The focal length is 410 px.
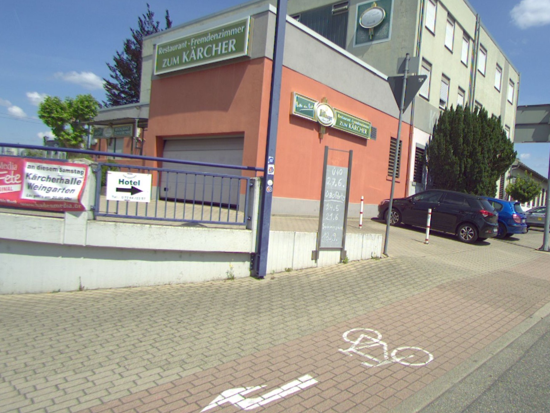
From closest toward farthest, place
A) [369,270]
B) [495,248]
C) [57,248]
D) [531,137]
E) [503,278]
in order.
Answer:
[57,248] → [369,270] → [503,278] → [495,248] → [531,137]

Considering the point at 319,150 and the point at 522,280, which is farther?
the point at 319,150

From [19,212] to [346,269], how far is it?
5.05 meters

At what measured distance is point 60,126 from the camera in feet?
85.9

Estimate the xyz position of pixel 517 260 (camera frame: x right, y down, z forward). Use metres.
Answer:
(6.15, 1.32, 9.88)

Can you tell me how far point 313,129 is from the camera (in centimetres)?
1242

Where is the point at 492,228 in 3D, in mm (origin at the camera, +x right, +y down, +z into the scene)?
(6543, 622, 11808)

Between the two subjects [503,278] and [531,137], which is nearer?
[503,278]

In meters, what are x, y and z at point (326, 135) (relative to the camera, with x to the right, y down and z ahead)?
(1.66, -2.18, 12.93)

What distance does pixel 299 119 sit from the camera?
1194 cm

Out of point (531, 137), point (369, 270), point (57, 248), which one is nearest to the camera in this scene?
point (57, 248)

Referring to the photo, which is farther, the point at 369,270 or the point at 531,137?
the point at 531,137

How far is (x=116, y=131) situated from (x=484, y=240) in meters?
14.1

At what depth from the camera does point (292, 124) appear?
11.7 meters

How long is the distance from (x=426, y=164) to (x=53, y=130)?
21738 millimetres

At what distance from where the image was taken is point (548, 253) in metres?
11.6

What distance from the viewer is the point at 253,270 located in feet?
21.9

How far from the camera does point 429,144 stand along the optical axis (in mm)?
18256

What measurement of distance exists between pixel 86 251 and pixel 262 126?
19.4 ft

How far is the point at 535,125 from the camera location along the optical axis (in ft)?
43.3

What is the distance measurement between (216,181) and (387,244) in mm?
5551

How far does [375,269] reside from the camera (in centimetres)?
702

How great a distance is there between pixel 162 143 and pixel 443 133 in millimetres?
11454
